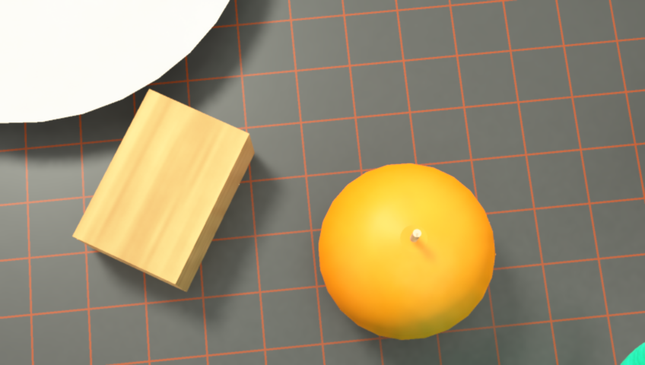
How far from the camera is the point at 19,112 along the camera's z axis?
1.103 ft

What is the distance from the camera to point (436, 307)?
0.295 m

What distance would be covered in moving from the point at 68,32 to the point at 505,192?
17.9 centimetres

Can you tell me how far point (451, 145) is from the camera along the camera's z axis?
35.5 cm

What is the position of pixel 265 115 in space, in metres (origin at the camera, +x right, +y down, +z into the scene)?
(-0.022, -0.026, 0.358)

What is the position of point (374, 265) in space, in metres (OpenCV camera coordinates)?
(0.016, 0.026, 0.292)

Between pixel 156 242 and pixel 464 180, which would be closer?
pixel 156 242

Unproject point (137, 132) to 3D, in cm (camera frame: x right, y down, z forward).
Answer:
(-6.5, -1.8, 32.7)

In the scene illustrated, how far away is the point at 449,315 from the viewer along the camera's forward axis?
0.300 meters

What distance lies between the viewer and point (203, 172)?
0.324 meters

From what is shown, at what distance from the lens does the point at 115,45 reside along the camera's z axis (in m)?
0.353

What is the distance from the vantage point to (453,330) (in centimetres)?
34.0

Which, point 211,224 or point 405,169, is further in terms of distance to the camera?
point 211,224

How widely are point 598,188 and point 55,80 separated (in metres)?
0.208

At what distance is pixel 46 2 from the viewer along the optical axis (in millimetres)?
363

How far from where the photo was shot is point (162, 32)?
0.349 metres

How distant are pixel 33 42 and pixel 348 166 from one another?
0.131 metres

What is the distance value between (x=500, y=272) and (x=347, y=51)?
0.103 meters

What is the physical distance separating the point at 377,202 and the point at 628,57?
133 millimetres

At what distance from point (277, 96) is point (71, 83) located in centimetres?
7.7
